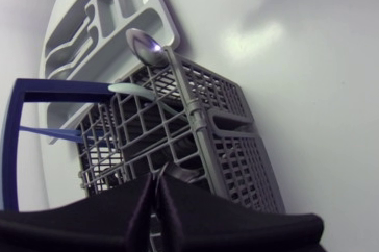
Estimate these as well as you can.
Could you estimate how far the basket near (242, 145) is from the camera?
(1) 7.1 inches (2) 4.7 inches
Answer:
1
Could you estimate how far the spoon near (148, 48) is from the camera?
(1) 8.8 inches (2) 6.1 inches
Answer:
2
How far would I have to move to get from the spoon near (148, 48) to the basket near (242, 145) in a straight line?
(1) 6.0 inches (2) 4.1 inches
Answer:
2
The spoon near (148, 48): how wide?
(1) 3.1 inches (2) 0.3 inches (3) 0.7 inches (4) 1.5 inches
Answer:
3
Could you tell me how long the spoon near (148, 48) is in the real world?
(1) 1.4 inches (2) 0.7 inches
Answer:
1
